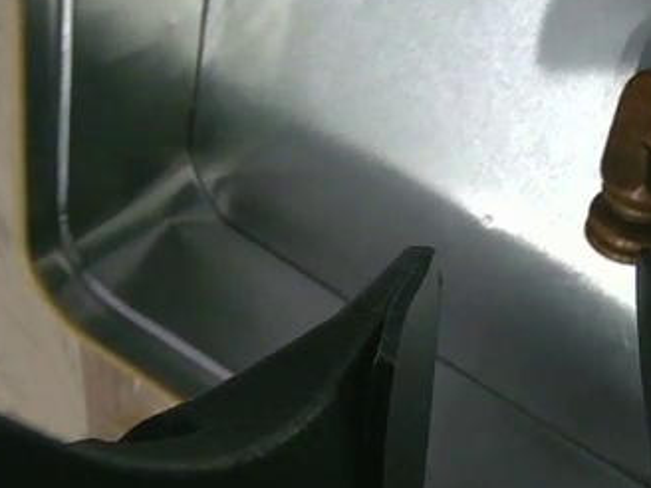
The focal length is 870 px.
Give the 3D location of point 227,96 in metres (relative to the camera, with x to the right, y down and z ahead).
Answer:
(-0.023, -0.037, 0.225)

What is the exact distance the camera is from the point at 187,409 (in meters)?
0.086

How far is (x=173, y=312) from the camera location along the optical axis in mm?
223

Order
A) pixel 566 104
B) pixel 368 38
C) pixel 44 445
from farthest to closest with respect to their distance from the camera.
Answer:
pixel 368 38, pixel 566 104, pixel 44 445

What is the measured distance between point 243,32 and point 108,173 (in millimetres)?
45

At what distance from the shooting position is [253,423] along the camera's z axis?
0.080 m

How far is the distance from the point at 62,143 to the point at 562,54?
0.354ft

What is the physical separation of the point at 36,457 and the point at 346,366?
2.12 inches

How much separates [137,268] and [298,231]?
40mm

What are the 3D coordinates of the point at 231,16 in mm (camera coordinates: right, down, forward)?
(-21, -53, 210)

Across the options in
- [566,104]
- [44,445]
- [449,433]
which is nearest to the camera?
[44,445]

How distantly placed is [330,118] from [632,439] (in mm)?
107

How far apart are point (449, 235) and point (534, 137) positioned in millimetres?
39

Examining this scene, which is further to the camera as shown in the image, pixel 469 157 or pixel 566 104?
pixel 469 157

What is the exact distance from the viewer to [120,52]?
0.198 m

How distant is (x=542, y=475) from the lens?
0.207 metres

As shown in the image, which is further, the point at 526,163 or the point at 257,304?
the point at 257,304

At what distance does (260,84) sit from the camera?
0.217 m

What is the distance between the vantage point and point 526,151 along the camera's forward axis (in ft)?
0.593

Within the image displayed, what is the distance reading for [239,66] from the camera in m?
0.218

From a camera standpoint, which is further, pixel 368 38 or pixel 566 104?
pixel 368 38

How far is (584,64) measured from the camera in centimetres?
16.1

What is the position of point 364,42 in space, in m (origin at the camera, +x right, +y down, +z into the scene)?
(0.009, -0.044, 0.192)
